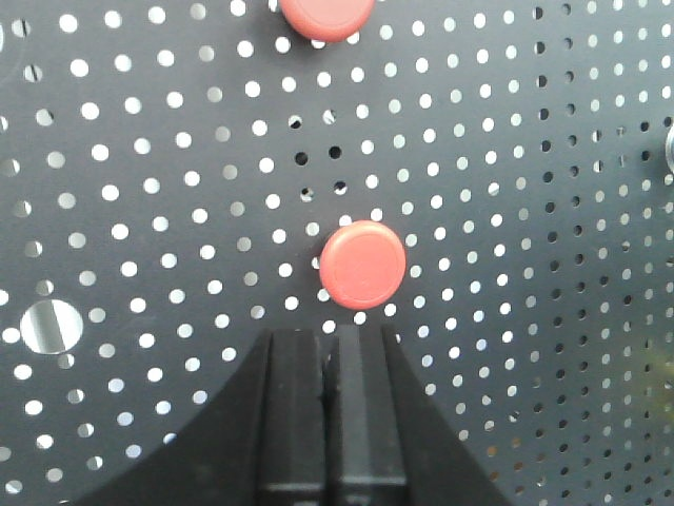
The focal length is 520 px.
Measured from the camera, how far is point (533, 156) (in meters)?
0.272

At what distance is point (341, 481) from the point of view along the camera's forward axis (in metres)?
0.071

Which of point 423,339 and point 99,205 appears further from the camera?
point 423,339

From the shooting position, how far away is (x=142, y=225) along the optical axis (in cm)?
21.6

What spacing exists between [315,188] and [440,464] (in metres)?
0.175

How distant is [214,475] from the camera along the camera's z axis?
0.064 m

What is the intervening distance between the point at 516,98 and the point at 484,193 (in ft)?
0.162

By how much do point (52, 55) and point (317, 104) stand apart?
106mm

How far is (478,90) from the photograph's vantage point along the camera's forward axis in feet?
0.834

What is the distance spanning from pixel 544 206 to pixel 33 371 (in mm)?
255

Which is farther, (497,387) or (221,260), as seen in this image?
(497,387)

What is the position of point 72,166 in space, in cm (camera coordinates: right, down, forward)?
(-10.0, -2.6, 20.6)

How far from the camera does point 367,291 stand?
23.3 centimetres

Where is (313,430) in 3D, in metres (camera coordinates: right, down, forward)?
(-0.002, 0.031, 0.081)

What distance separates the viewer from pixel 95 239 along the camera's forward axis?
8.33 inches

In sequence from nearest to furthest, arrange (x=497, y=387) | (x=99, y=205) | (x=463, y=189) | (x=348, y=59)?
1. (x=99, y=205)
2. (x=348, y=59)
3. (x=463, y=189)
4. (x=497, y=387)

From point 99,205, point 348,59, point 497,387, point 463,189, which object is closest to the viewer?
point 99,205

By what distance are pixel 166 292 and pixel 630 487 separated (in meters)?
0.332

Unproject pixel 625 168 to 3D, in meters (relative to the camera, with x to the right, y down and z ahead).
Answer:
(0.167, -0.036, 0.293)

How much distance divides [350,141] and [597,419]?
0.775ft

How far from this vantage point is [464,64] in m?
0.250

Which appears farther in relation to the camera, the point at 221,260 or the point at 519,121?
the point at 519,121

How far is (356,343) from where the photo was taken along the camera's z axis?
0.337 ft
